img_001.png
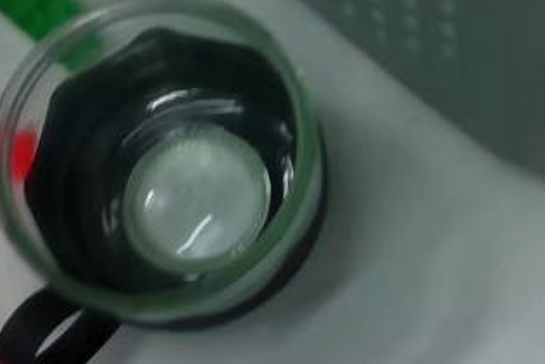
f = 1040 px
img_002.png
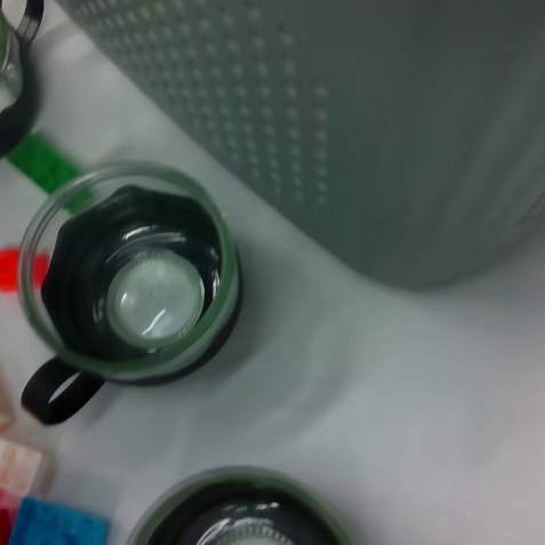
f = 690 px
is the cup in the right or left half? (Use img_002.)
Left

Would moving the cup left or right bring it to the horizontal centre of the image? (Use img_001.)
Right

